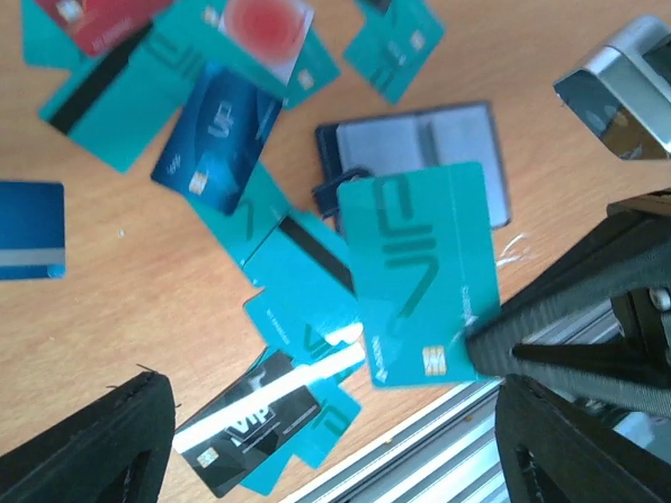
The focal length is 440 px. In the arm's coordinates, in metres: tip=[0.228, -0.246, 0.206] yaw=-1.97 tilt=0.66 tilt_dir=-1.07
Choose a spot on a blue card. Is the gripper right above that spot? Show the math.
Blue card: at (18, 214)
Spot straight below the gripper: (200, 308)
Offset right in the picture ≈ -0.096 m
Offset up in the picture ≈ 0.054 m
Picture right, in the arm's axes = (cos(yaw), sin(yaw)) = (cos(-1.97), sin(-1.97)) = (-0.389, -0.921)
Picture up, in the arm's axes = (-sin(yaw), cos(yaw)) = (0.921, -0.389)
Move = offset right * picture right + offset up * picture up = -0.096 * (-0.389, -0.921) + 0.054 * (0.921, -0.389) = (0.087, 0.067) m
Goal = tip + move = (0.228, -0.246) + (0.087, 0.067) = (0.315, -0.179) m
Distance to move = sqrt(0.087^2 + 0.067^2) = 0.110 m
Lined up (within 0.02 m)? 0.110 >= 0.02, so no
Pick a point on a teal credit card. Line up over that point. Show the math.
Teal credit card: at (417, 227)
Spot straight below the gripper: (200, 308)
Offset right in the picture ≈ 0.056 m
Offset up in the picture ≈ 0.042 m
Picture right, in the arm's axes = (cos(yaw), sin(yaw)) = (cos(-1.97), sin(-1.97)) = (-0.389, -0.921)
Picture up, in the arm's axes = (-sin(yaw), cos(yaw)) = (0.921, -0.389)
Move = offset right * picture right + offset up * picture up = 0.056 * (-0.389, -0.921) + 0.042 * (0.921, -0.389) = (0.017, -0.068) m
Goal = tip + move = (0.228, -0.246) + (0.017, -0.068) = (0.245, -0.314) m
Distance to move = sqrt(0.017^2 + (-0.068)^2) = 0.070 m
Lined up before the move (within 0.02 m)? 0.070 >= 0.02, so no
